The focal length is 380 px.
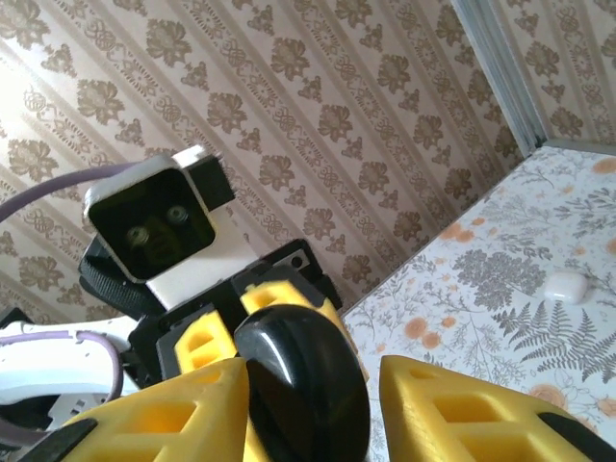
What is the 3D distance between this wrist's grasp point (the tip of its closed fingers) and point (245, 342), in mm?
22

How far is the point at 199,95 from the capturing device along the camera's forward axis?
0.62 metres

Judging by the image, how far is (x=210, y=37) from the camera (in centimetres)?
59.7

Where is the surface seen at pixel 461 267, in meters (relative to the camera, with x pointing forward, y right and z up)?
(0.643, 0.259, -0.062)

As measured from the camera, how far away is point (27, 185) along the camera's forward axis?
23.48 inches

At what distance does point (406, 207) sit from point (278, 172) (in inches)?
11.11

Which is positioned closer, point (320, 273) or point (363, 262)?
point (320, 273)

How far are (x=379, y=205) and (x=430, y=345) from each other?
1.005 feet

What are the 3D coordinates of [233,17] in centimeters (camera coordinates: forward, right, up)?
(59.6, -12.4, 34.0)

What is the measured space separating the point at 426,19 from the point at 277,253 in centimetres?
66.0

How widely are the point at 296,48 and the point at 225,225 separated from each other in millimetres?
546

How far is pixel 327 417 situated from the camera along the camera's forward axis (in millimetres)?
82

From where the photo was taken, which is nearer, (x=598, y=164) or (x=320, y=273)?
(x=320, y=273)

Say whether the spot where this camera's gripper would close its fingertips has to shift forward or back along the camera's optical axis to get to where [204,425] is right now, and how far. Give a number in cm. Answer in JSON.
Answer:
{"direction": "back", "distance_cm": 3.2}

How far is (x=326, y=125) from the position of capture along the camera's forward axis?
69.1 cm

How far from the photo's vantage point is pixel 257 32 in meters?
0.61

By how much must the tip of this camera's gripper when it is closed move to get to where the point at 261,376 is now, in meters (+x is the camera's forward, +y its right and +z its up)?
(0.003, -0.014, -0.002)

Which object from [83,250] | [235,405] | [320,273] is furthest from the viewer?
[83,250]

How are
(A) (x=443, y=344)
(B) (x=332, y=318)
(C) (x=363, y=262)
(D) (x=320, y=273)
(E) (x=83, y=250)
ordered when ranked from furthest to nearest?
(C) (x=363, y=262)
(E) (x=83, y=250)
(A) (x=443, y=344)
(D) (x=320, y=273)
(B) (x=332, y=318)

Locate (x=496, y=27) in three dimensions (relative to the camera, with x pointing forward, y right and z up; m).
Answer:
(0.679, 0.339, 0.371)

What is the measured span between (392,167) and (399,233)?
144mm

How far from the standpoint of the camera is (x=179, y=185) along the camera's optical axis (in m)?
0.15

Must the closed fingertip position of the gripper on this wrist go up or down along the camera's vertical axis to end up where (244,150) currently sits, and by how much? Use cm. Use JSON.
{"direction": "up", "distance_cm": 17.8}

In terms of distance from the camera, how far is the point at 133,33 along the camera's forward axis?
56.9 centimetres

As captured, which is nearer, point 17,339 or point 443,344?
point 17,339

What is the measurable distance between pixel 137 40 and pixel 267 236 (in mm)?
387

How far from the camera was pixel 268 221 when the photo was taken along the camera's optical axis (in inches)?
28.44
